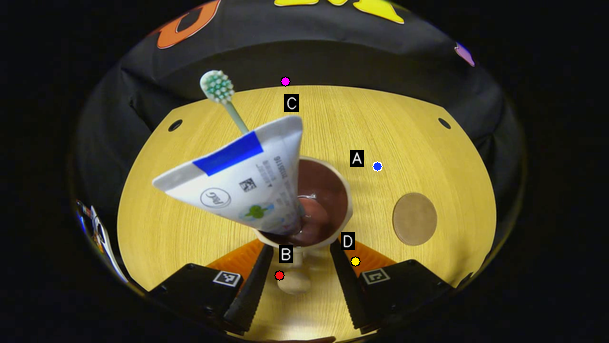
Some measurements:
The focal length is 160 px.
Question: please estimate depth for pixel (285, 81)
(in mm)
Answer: It's 353 millimeters away.

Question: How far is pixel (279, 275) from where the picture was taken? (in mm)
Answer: Maybe 150 millimeters.

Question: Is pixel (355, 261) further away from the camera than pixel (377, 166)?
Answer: No

